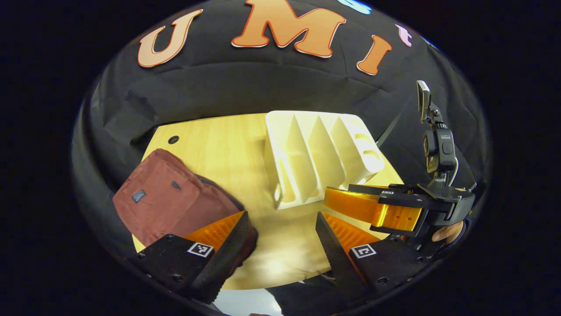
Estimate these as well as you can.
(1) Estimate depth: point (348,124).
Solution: roughly 41.3cm
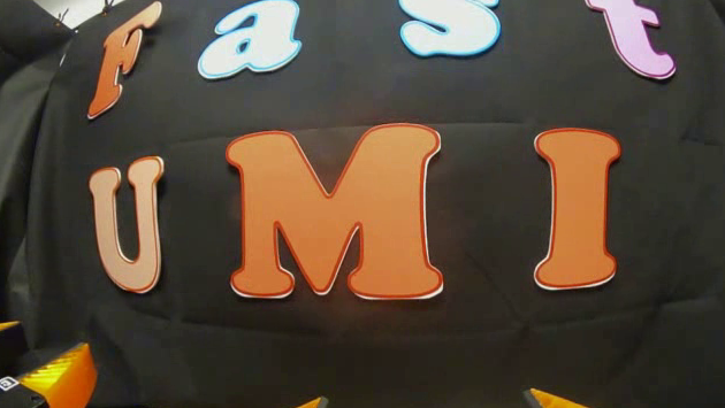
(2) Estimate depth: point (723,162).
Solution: roughly 50.2cm
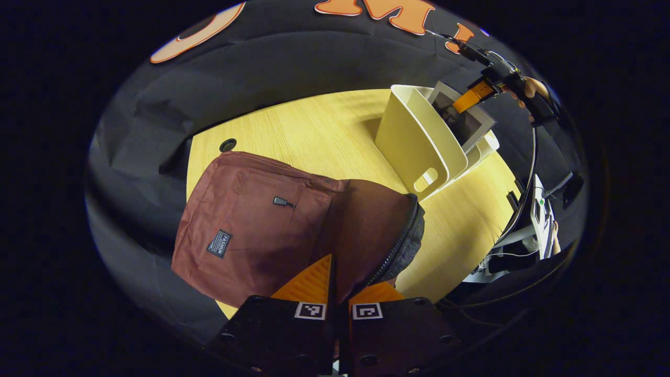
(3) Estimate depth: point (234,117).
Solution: roughly 43.9cm
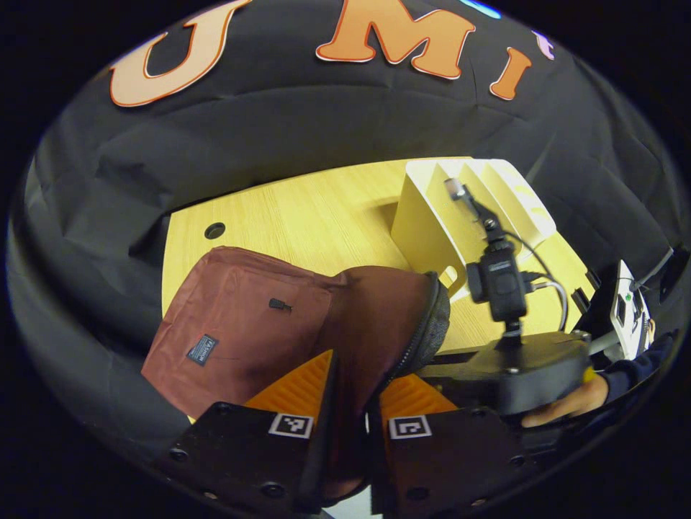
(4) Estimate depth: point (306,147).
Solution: roughly 51.5cm
